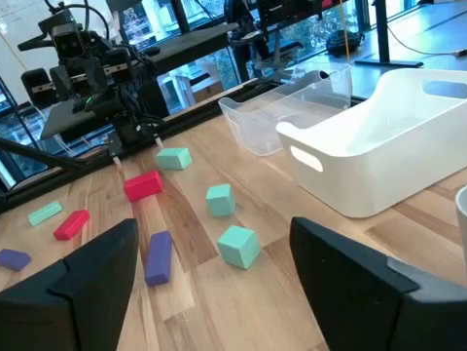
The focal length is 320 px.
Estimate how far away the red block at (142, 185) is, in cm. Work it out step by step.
Real size: about 6.3 cm
Edges: (126, 192), (160, 179)
Size in the image = sqrt((160 - 126)^2 + (192 - 179)^2) = 36 px
Distance = focal length * real size / size in the image = 320 * 6.3 / 36 = 56.0 cm
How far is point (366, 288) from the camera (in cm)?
6.8
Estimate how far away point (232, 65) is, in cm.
308.8
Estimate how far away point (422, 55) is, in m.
2.961
